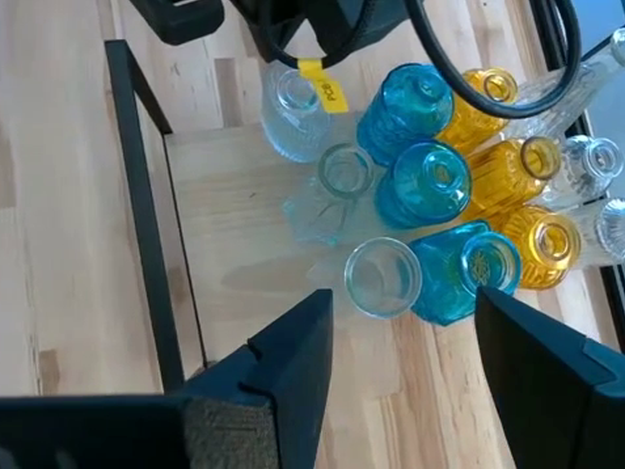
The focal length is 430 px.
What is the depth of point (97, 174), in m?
0.387
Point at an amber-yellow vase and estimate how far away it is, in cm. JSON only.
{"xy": [543, 232], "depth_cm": 33.4}
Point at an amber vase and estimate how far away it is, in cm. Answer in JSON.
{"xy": [516, 165], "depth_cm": 33.5}
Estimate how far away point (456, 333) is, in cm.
45.5
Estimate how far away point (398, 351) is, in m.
0.435
